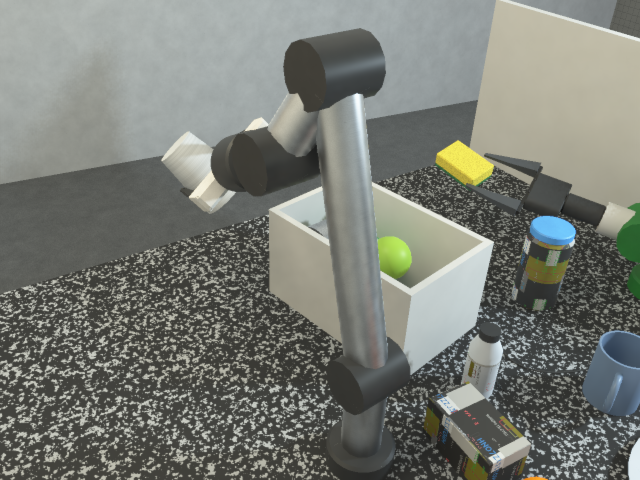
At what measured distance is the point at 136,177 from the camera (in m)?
2.771

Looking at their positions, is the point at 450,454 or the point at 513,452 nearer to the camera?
the point at 513,452

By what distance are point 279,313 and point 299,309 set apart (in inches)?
1.37

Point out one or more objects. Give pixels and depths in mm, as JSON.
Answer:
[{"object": "box", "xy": [474, 435], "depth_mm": 791}, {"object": "jar", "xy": [543, 263], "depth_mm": 1048}]

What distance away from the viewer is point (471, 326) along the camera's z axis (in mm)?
1059

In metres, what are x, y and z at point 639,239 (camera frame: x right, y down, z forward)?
(0.541, -0.001, 1.071)

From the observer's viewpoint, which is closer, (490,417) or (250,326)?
(490,417)

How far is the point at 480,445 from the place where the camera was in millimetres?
779

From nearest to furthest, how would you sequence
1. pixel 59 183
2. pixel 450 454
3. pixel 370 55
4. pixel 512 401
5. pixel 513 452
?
pixel 370 55 → pixel 513 452 → pixel 450 454 → pixel 512 401 → pixel 59 183

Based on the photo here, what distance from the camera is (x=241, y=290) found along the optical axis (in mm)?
1127

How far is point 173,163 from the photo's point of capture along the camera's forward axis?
907mm

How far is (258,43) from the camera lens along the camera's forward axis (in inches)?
113.85

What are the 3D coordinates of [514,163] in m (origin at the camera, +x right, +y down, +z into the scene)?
(0.372, -0.146, 1.208)

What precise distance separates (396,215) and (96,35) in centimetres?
195.4

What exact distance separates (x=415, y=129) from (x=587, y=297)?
7.446 ft

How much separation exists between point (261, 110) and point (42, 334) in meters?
2.209

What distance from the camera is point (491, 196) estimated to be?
115.7 cm

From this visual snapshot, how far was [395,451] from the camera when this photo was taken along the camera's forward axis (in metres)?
0.850
